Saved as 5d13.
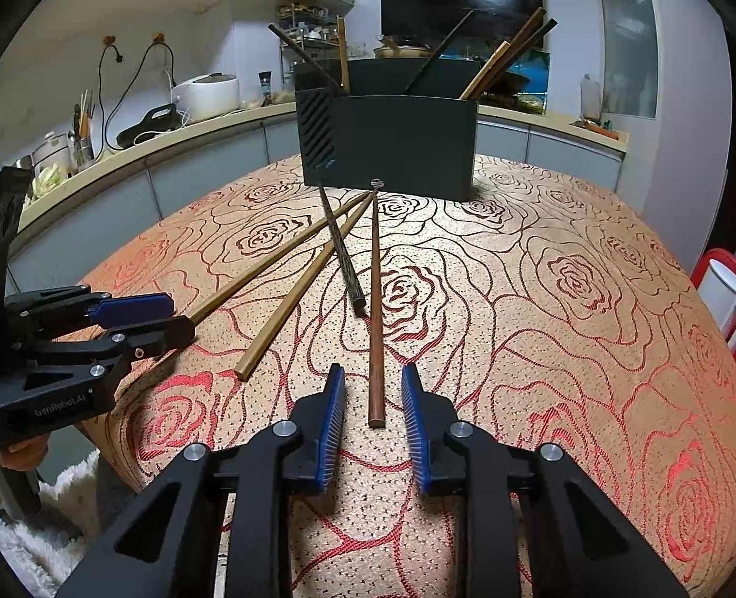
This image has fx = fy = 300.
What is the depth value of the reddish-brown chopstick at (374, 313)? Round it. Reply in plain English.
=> Seen from the camera, the reddish-brown chopstick at (374, 313) lies at a depth of 16 cm.
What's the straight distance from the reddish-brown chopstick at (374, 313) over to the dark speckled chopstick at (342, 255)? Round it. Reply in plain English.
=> The estimated distance from the dark speckled chopstick at (342, 255) to the reddish-brown chopstick at (374, 313) is 6 cm.
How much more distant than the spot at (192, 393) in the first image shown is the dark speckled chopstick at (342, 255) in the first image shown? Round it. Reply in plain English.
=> The dark speckled chopstick at (342, 255) in the first image shown is more remote from the camera than the spot at (192, 393) in the first image shown by 8 cm.
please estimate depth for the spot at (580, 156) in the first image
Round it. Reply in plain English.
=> The scene depth at the spot at (580, 156) in the first image is 79 cm.
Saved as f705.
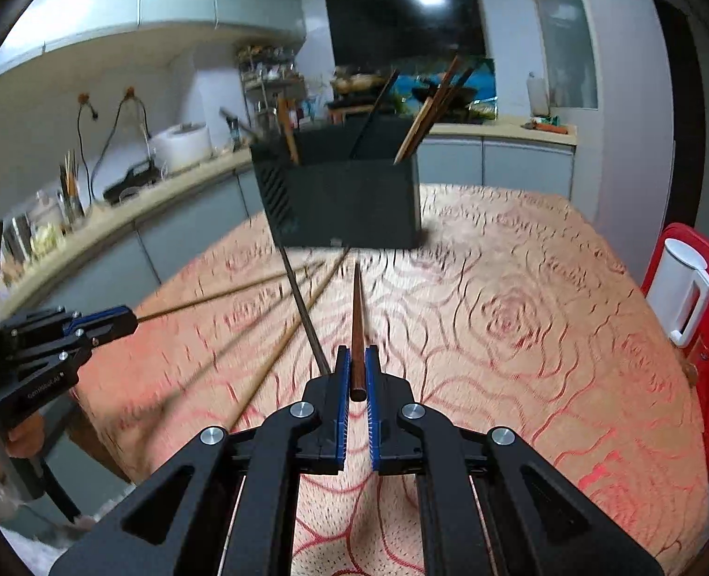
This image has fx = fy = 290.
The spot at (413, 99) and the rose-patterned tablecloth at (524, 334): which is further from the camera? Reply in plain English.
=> Between the spot at (413, 99) and the rose-patterned tablecloth at (524, 334), the greater distance from the camera belongs to the spot at (413, 99).
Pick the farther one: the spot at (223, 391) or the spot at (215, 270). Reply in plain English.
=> Ranking the spot at (223, 391) and the spot at (215, 270) by depth, the farther comes out as the spot at (215, 270).
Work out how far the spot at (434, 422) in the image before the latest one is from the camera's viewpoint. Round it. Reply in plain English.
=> The z-distance from the camera to the spot at (434, 422) in the image before the latest one is 8 cm.
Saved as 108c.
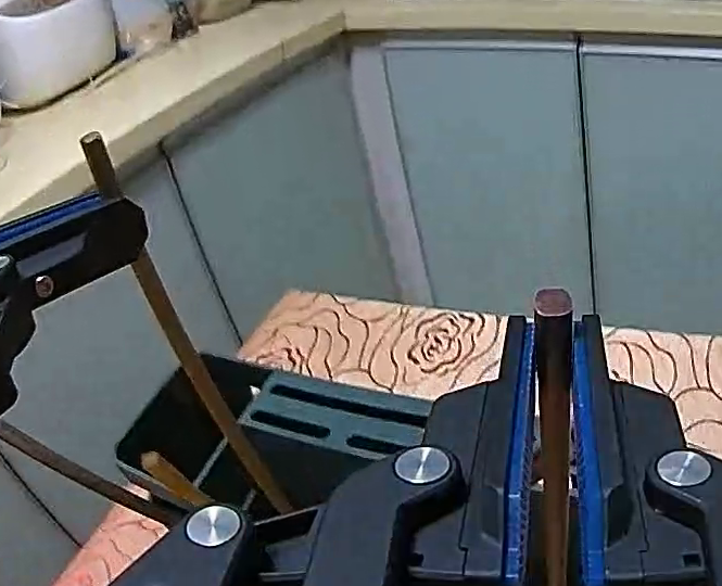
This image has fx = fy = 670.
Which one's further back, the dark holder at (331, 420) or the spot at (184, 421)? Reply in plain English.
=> Of the dark holder at (331, 420) and the spot at (184, 421), the more distant from the viewpoint is the spot at (184, 421).
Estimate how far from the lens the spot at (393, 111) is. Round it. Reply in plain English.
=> The spot at (393, 111) is at a depth of 120 cm.
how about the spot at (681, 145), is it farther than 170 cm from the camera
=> nope
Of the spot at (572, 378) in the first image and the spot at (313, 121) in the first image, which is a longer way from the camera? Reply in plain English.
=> From the camera's viewpoint, the farther of the spot at (572, 378) in the first image and the spot at (313, 121) in the first image is the spot at (313, 121) in the first image.
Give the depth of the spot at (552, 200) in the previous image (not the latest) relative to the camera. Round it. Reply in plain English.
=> The range from the camera to the spot at (552, 200) in the previous image (not the latest) is 46 cm.
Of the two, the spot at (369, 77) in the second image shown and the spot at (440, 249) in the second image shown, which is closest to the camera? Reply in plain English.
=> The nearer to the camera, of the spot at (369, 77) in the second image shown and the spot at (440, 249) in the second image shown, is the spot at (440, 249) in the second image shown.
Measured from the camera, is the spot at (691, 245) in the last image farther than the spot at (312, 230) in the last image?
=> nope
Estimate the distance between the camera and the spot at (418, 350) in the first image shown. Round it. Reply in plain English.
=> The estimated depth of the spot at (418, 350) in the first image shown from the camera is 15 cm.
